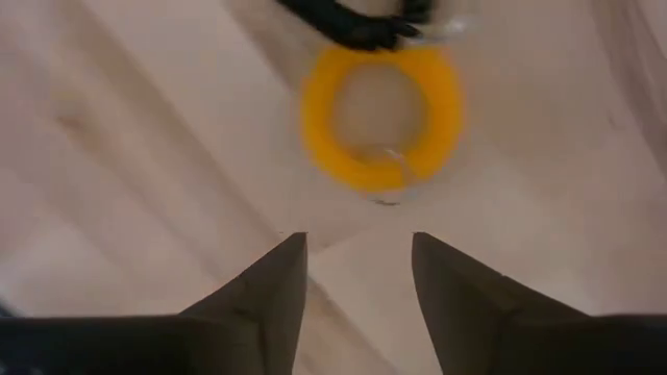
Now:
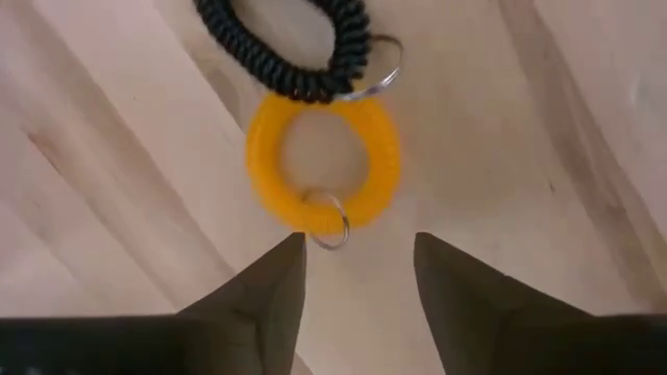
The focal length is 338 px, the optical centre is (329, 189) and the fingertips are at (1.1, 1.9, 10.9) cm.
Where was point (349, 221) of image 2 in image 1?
[410, 172]
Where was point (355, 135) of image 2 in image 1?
[415, 86]
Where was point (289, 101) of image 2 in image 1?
[350, 51]
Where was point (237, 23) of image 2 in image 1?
out of view
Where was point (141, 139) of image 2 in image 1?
[180, 109]
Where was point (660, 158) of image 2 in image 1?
out of view
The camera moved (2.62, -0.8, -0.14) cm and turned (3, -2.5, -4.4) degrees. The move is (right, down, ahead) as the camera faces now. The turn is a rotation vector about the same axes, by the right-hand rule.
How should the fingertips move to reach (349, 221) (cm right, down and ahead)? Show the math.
Same point in image 1: (410, 172)
Lens distortion: small
Corrected for the turn = (410, 172) rotated by (-3, 2.5, 4.4) degrees = (426, 197)
Disparity in x = 426 - 349 = 77 px
Pixels from centre = 426 - 329 = 97 px
Depth = (focal length * move right - pixels from centre * move ahead) / disparity = (338 * 2.62 - 97 * (-0.14)) / 77 = (885.56 - (-13.58)) / 77 = 899.14 / 77 = 11.7 cm
Right of the camera = (x - centre x) * depth / focal length = (349 - 329) * 11.7 / 338 = 0.7 cm
Down from the camera = (y - centre y) * depth / focal length = (221 - 189) * 11.7 / 338 = 1.1 cm
Offset = (right, down, depth) - fingertips = (0.7, 1.1, 11.7) - (1.1, 1.9, 10.9) = (-0.4, -0.8, 0.8) cm
Would closing now pinch that exact spot? maybe
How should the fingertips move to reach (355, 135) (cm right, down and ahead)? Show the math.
Same point in image 1: (415, 86)
Lens distortion: small
Corrected for the turn = (415, 86) rotated by (-3, 2.5, 4.4) degrees = (437, 111)
Disparity in x = 437 - 355 = 82 px
Pixels from centre = 437 - 329 = 108 px
Depth = (focal length * move right - pixels from centre * move ahead) / disparity = (338 * 2.62 - 108 * (-0.14)) / 82 = (885.56 - (-15.12)) / 82 = 900.68 / 82 = 11.0 cm
Right of the camera = (x - centre x) * depth / focal length = (355 - 329) * 11.0 / 338 = 0.8 cm
Down from the camera = (y - centre y) * depth / focal length = (135 - 189) * 11.0 / 338 = -1.8 cm
Offset = (right, down, depth) - fingertips = (0.8, -1.8, 11.0) - (1.1, 1.9, 10.9) = (-0.3, -3.7, 0.1) cm
Would closing now pinch that exact spot? no
